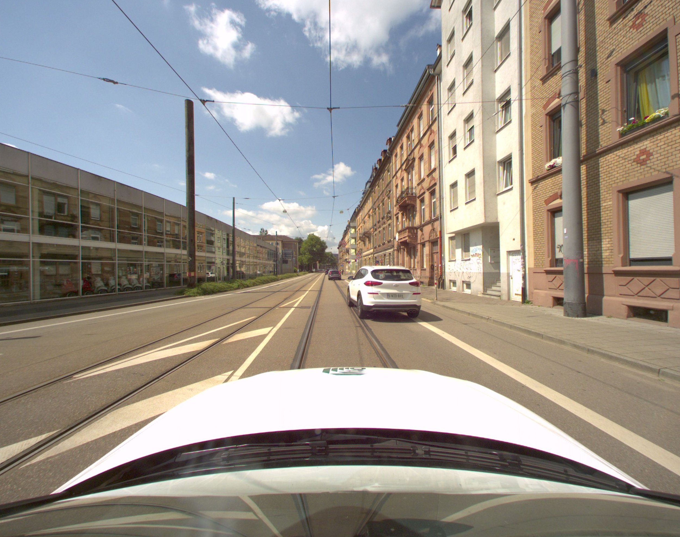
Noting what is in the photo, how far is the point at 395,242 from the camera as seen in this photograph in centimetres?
2976

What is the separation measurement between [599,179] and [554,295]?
3679 mm

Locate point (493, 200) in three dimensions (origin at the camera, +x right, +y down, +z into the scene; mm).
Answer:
(6835, -2991, 11767)

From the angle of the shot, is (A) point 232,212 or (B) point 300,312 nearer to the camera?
(B) point 300,312

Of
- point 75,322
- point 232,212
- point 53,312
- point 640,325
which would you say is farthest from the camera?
point 232,212

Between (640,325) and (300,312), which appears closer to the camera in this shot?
(640,325)

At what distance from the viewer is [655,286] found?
20.3 feet

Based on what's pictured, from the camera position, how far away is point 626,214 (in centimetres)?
689

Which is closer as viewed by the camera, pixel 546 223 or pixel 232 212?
pixel 546 223

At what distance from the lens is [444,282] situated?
1729cm

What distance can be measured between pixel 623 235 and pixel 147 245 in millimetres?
26297

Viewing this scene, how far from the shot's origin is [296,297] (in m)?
14.4

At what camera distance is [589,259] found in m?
7.73

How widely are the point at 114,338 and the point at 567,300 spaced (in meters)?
11.5

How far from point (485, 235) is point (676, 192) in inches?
287

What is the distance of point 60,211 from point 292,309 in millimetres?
22300

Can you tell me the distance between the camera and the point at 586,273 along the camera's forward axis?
7.82 m

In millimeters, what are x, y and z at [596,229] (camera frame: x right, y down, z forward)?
(7328, -1094, 7541)

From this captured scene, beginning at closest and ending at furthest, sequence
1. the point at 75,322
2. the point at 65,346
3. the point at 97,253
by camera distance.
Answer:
the point at 65,346
the point at 75,322
the point at 97,253

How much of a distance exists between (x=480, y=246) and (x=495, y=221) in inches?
68.6

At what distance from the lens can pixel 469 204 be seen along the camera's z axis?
13007 mm

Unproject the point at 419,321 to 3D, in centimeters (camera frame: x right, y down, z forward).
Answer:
(230, 150, 766)

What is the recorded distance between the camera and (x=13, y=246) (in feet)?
41.9
